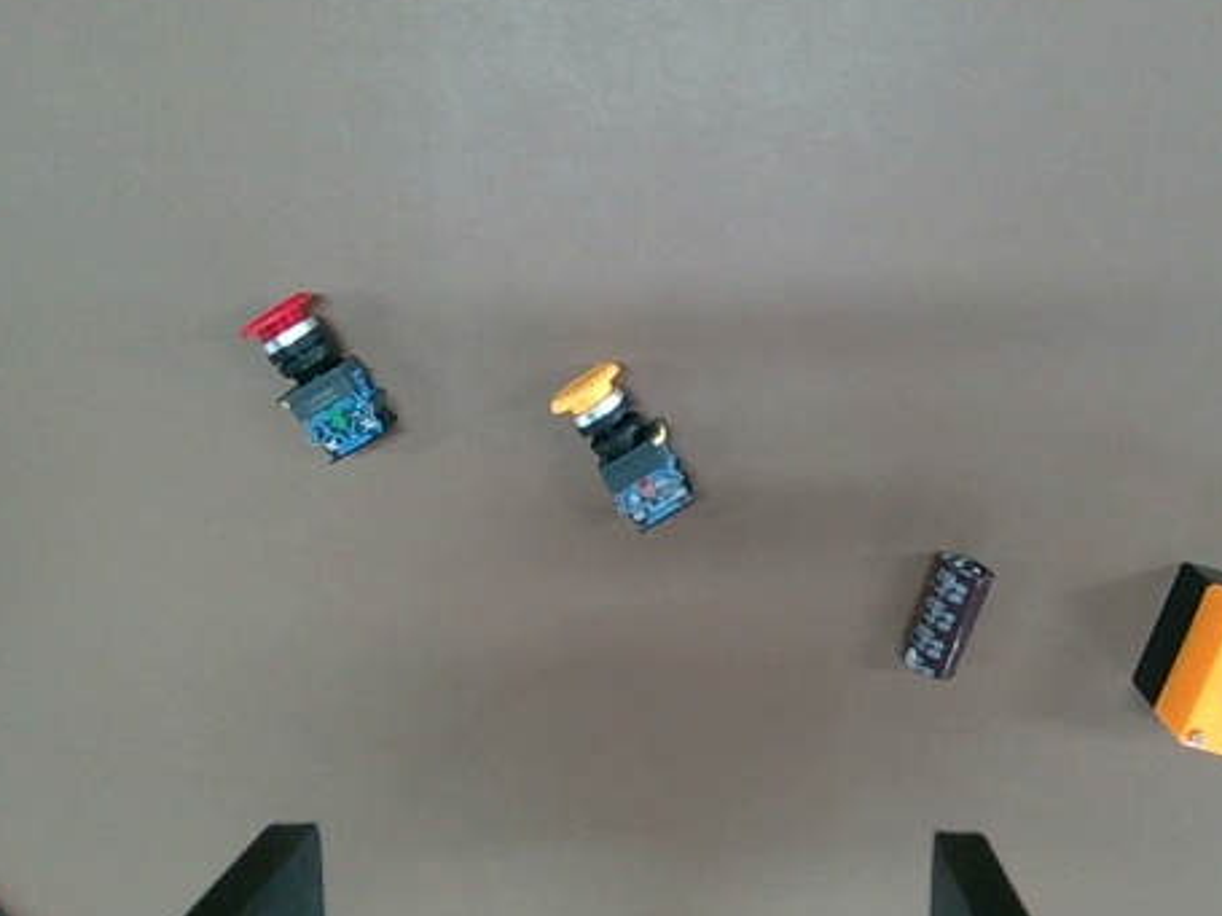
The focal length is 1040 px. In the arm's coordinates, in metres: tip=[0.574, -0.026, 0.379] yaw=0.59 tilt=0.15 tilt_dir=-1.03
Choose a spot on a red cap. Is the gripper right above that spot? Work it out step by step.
Red cap: at (288, 312)
Spot straight below the gripper: (680, 405)
Offset right in the image ≈ -0.185 m
Offset up in the image ≈ 0.052 m
Image right, in the arm's axes = (cos(yaw), sin(yaw)) = (cos(0.59), sin(0.59)) = (0.831, 0.556)
Image up, in the arm's axes = (-sin(yaw), cos(yaw)) = (-0.556, 0.831)
Move = offset right × image right + offset up × image up = -0.185 × (0.831, 0.556) + 0.052 × (-0.556, 0.831) = (-0.183, -0.060) m
New position = tip + move = (0.574, -0.026) + (-0.183, -0.060) = (0.391, -0.086) m
Distance to move = √((-0.183)² + (-0.060)²) = 0.193 m
Lined up (within 0.02 m)? 0.193 ≥ 0.02, so no
